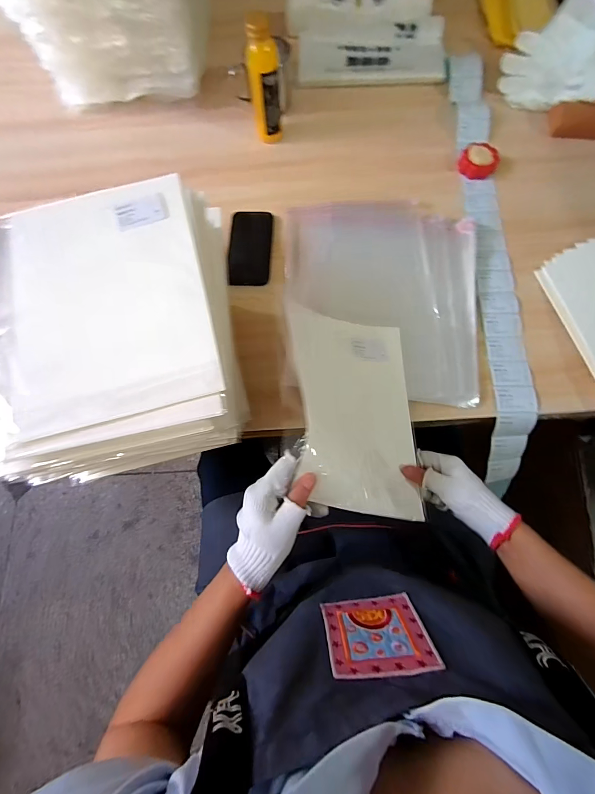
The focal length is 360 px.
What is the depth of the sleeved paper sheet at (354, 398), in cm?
51.1
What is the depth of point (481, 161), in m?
0.648
